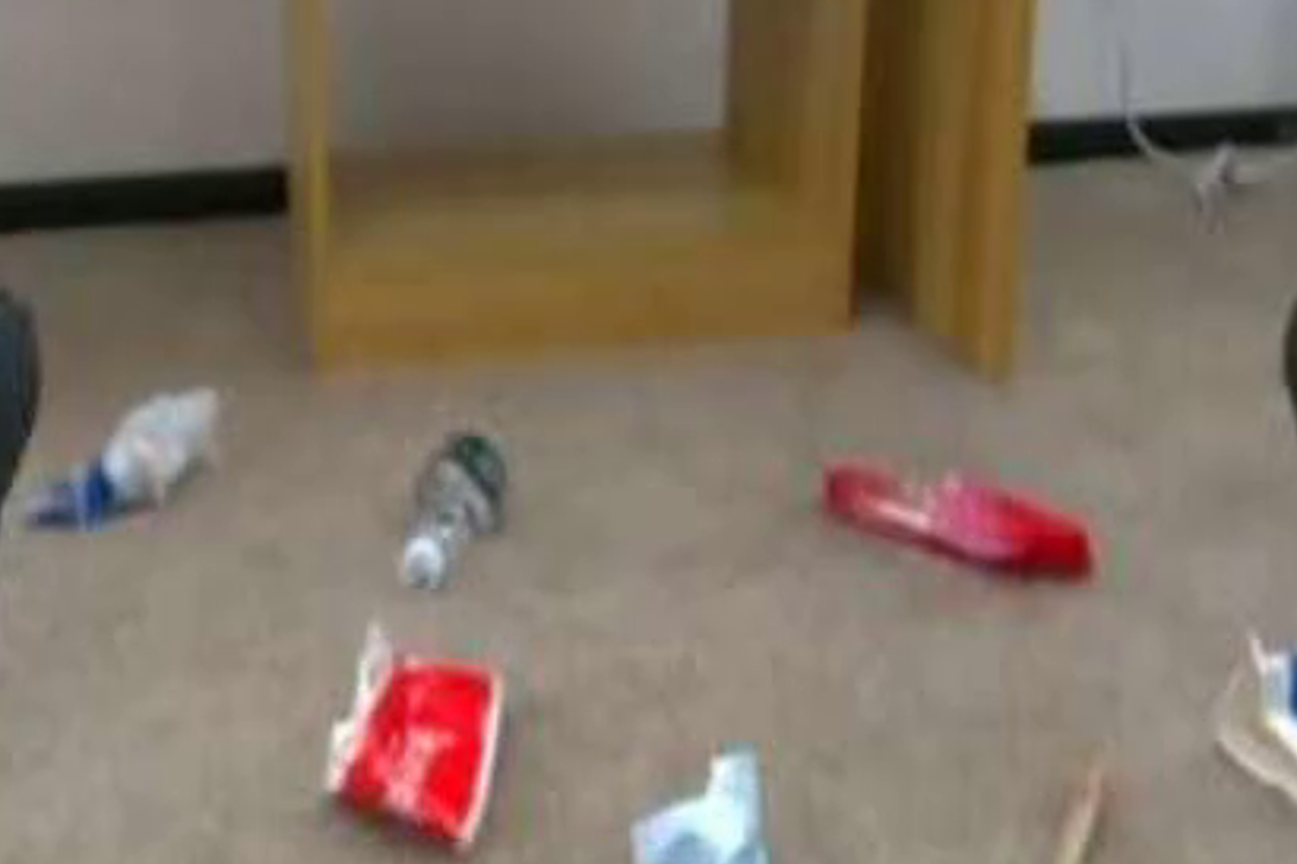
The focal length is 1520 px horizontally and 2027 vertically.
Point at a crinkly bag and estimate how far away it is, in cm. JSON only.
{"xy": [412, 761], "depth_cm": 94.8}
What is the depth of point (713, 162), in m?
1.885
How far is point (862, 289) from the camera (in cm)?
178.4
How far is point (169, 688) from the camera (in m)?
1.079
